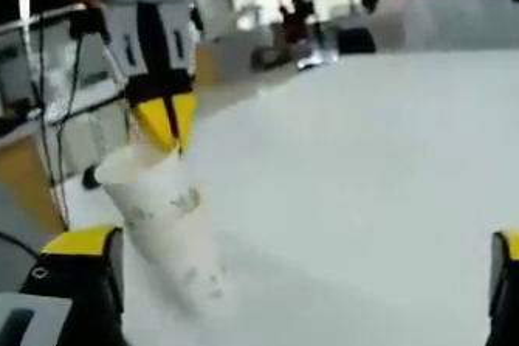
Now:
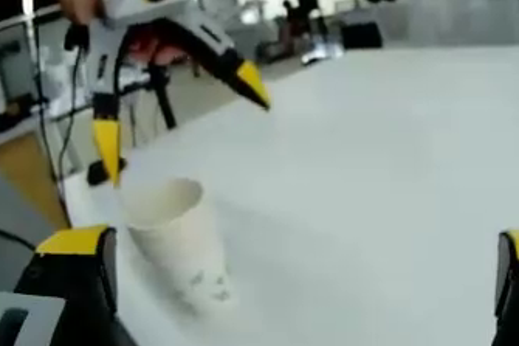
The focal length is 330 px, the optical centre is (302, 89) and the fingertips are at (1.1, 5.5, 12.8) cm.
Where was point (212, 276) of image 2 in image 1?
[206, 274]
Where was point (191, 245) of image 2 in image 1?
[184, 242]
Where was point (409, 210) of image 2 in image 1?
[401, 212]
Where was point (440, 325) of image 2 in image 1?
[432, 325]
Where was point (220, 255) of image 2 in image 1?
[215, 253]
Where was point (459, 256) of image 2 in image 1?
[451, 258]
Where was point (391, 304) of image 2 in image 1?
[383, 305]
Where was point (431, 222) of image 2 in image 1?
[423, 224]
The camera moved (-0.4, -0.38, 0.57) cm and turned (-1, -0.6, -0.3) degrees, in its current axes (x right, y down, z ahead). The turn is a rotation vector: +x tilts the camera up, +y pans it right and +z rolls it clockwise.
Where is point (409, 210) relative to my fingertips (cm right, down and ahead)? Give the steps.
In image 1: (401, 212)
Lens distortion: too large to triangulate
Estimated depth: about 33.3 cm
Right of the camera: about 11.8 cm
Down from the camera: about 13.3 cm
From the fingertips = (right, down, depth) - fingertips = (11.8, 13.3, 33.3) - (1.1, 5.5, 12.8) = (10.7, 7.8, 20.5) cm
Between the fingers? no
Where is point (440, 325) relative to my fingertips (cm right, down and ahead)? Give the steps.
In image 1: (432, 325)
Lens distortion: too large to triangulate
Estimated depth: about 18.2 cm
Right of the camera: about 10.2 cm
Down from the camera: about 17.5 cm
From the fingertips = (right, down, depth) - fingertips = (10.2, 17.5, 18.2) - (1.1, 5.5, 12.8) = (9.1, 12.0, 5.4) cm
Between the fingers? no
